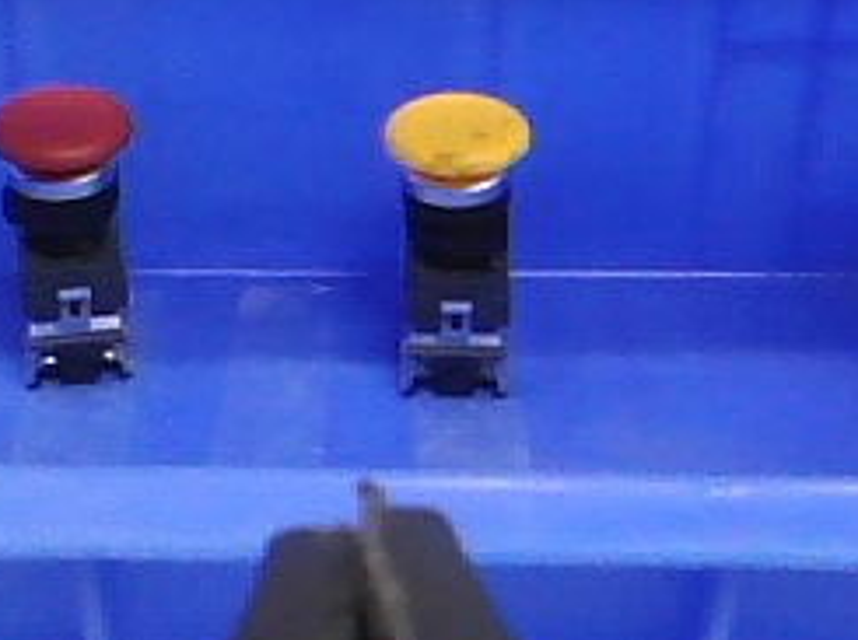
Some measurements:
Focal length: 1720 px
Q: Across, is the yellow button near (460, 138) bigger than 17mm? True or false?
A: True.
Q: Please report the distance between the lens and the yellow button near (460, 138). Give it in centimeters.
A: About 45.0cm.
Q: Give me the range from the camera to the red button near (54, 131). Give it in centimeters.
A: About 45.4cm.
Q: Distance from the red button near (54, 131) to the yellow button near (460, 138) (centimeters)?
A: About 10.7cm.
